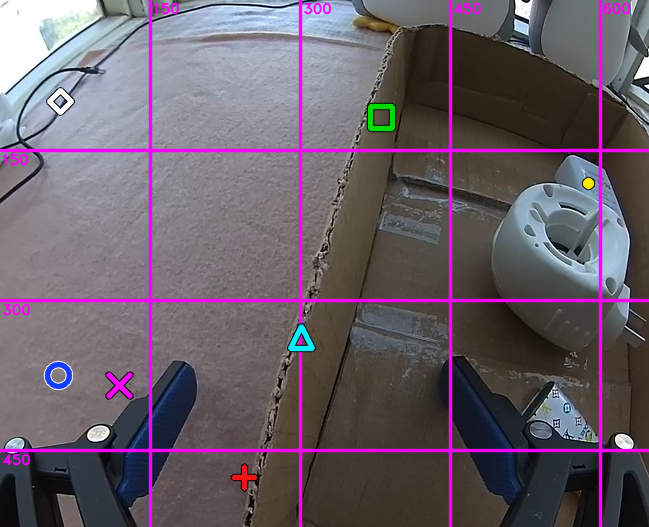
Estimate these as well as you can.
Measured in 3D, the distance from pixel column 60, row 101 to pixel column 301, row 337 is 38 cm.
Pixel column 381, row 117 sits 13 cm from the camera.
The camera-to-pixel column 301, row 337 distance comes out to 7 cm.
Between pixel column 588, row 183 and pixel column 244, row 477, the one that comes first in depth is pixel column 244, row 477.
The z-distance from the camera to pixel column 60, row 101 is 24 cm.
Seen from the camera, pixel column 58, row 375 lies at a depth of 12 cm.
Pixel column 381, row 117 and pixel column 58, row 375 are 19 cm apart.
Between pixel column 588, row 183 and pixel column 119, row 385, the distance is 26 cm.
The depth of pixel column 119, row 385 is 12 cm.
